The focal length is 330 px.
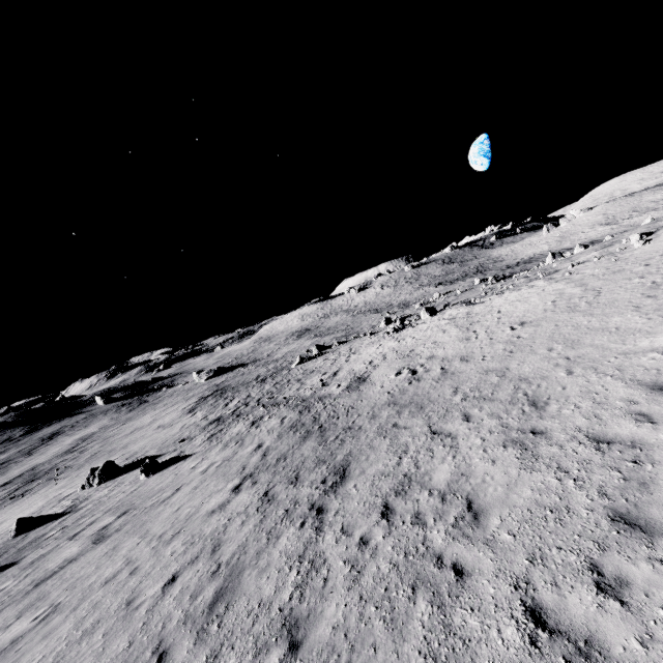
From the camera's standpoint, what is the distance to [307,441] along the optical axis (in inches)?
547

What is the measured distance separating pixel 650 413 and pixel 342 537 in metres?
7.15

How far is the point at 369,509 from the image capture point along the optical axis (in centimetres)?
808

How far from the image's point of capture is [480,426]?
9484 millimetres

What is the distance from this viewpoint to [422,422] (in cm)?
1127

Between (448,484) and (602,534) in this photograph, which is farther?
(448,484)

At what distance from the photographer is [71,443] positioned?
47.2m

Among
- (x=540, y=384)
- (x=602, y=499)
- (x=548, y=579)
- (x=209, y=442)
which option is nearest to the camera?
(x=548, y=579)

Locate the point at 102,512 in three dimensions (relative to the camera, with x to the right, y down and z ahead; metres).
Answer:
(-11.05, 8.71, 15.97)

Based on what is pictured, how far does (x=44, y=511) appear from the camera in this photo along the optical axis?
69.1ft

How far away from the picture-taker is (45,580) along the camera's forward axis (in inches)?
440

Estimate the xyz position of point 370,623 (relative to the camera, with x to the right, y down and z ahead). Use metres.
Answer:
(0.63, 4.72, 5.37)

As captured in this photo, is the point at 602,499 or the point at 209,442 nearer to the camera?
the point at 602,499

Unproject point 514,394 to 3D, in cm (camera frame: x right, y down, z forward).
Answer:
(568, 195, 1030)

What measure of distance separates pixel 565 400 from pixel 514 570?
5.26 m

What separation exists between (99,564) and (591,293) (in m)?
21.7

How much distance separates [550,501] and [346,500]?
470 centimetres

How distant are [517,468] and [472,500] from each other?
4.18ft

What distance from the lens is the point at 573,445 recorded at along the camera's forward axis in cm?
718

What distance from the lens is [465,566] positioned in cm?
564

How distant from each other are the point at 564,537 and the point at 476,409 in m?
5.23

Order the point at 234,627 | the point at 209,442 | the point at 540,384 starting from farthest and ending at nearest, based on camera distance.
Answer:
the point at 209,442, the point at 540,384, the point at 234,627

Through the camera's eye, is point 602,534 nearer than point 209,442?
Yes
